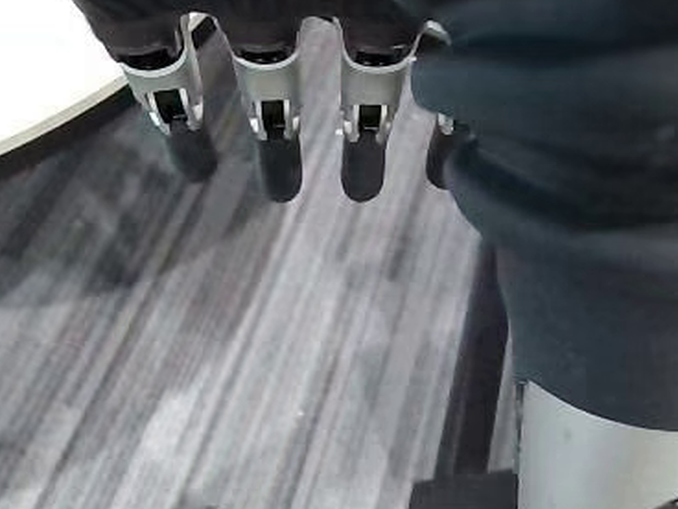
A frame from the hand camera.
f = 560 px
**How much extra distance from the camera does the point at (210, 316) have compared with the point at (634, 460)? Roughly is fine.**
0.53 m

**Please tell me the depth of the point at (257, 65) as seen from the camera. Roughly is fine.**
0.15 m

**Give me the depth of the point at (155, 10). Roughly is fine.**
0.09 m

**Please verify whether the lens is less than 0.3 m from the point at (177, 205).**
No

